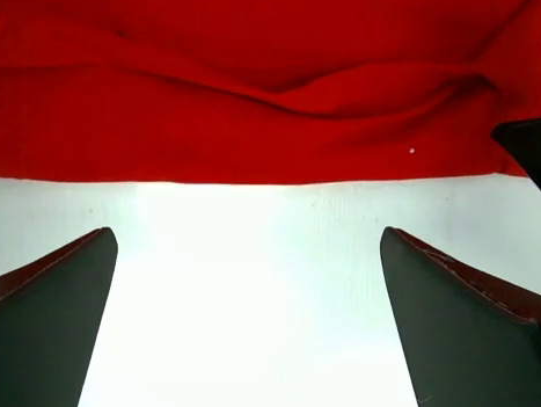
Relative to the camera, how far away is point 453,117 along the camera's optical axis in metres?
0.41

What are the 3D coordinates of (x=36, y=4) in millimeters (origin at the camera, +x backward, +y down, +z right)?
(-253, -116, -137)

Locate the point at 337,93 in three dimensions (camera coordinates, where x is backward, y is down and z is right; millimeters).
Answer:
(-351, -85, 52)

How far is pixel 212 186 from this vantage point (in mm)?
322

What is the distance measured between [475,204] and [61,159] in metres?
0.37

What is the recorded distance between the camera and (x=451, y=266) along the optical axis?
109 mm

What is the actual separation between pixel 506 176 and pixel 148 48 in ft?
1.22

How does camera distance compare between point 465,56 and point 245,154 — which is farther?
point 465,56

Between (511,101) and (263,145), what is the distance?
10.86 inches

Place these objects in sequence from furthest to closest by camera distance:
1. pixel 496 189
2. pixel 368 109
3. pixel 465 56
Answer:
pixel 496 189, pixel 465 56, pixel 368 109

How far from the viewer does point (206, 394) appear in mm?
340

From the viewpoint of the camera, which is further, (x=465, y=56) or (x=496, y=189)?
(x=496, y=189)

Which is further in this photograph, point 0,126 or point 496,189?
point 496,189

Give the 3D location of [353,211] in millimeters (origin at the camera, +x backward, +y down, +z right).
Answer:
(-382, 6, 69)

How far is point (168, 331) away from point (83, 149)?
0.454 ft

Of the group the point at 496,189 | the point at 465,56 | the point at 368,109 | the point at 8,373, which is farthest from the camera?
the point at 496,189

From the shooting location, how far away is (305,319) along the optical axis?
0.37 m

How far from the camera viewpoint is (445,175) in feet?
1.38

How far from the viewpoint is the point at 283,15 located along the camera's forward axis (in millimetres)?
327

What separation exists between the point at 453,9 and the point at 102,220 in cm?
34.8

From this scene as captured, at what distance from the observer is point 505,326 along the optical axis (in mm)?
79

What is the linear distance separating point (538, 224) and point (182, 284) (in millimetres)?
394

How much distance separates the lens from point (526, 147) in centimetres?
35.3
